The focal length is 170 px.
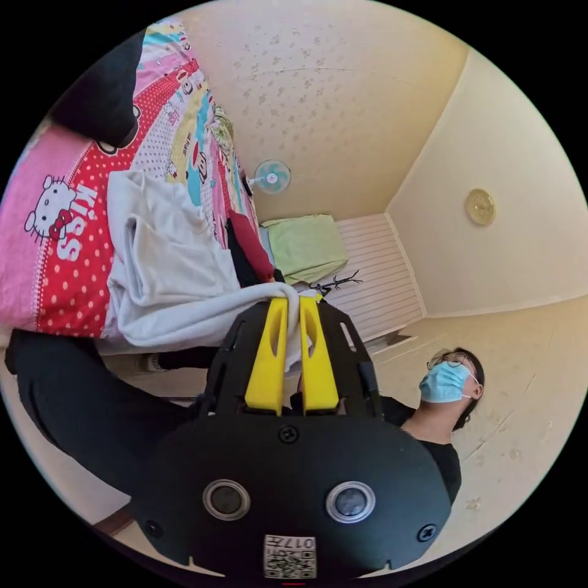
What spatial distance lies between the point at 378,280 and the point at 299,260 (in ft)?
4.644

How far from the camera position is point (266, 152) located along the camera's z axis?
4.266 ft

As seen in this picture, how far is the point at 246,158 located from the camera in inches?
51.10

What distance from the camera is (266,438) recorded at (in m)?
0.045

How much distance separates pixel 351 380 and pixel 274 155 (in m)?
1.971

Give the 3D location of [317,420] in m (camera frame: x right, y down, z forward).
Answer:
(0.007, 0.041, 0.050)

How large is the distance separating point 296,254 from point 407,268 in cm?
207.1

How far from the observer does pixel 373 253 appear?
111.13 inches

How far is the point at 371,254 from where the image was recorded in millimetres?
2819

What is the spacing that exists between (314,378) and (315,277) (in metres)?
2.591

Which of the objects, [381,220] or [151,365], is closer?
[151,365]

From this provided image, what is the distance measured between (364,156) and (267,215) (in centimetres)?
152.9

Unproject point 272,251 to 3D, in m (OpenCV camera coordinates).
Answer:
(-0.333, -0.673, 2.322)

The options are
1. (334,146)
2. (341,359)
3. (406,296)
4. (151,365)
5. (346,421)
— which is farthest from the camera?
(406,296)

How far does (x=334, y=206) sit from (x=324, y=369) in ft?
9.562

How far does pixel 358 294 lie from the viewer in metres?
2.711

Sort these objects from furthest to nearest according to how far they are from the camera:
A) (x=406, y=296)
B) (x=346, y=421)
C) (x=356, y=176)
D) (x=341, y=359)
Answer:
(x=406, y=296) → (x=356, y=176) → (x=341, y=359) → (x=346, y=421)

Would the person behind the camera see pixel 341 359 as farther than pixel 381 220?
No

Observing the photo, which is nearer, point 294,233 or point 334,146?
point 334,146

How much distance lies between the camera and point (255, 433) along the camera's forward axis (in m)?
0.046

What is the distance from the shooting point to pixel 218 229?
61.9 centimetres

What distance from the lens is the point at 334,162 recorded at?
5.280 feet

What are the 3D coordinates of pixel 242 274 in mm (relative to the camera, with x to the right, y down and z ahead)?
(-222, -104, 684)
